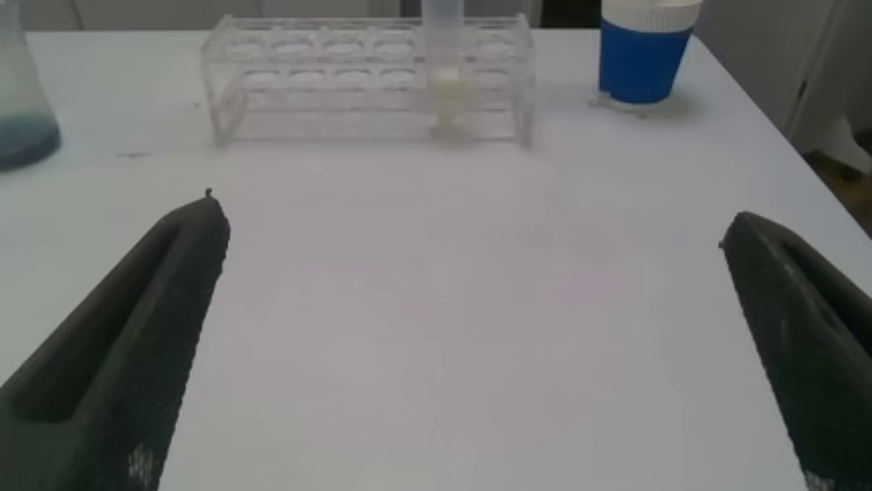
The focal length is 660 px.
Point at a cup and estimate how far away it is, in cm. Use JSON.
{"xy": [652, 3], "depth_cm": 50.4}
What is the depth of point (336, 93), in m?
0.493
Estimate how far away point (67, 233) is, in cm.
41.5
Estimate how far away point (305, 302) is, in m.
0.364
